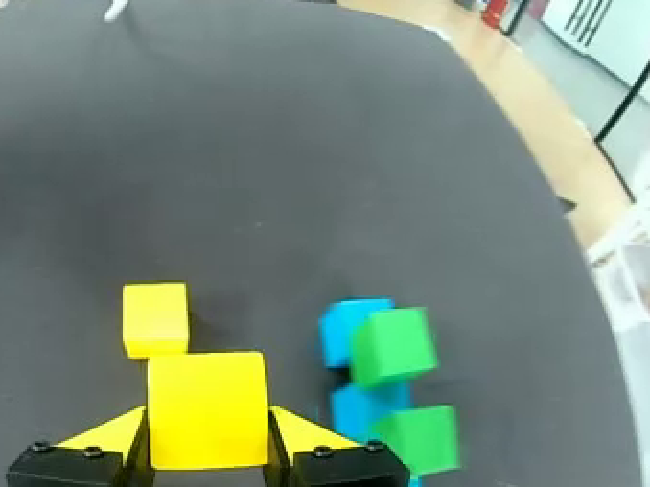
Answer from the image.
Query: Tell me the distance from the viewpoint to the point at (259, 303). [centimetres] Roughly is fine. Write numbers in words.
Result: Twenty-three centimetres
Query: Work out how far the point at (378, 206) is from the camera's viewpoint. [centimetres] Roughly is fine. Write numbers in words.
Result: Thirty-one centimetres
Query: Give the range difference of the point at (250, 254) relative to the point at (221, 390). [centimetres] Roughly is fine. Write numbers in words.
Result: Fourteen centimetres
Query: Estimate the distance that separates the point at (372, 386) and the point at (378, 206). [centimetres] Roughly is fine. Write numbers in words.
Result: Sixteen centimetres
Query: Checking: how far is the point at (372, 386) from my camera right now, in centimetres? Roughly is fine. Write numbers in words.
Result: Eighteen centimetres
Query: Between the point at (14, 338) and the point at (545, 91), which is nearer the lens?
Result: The point at (14, 338)
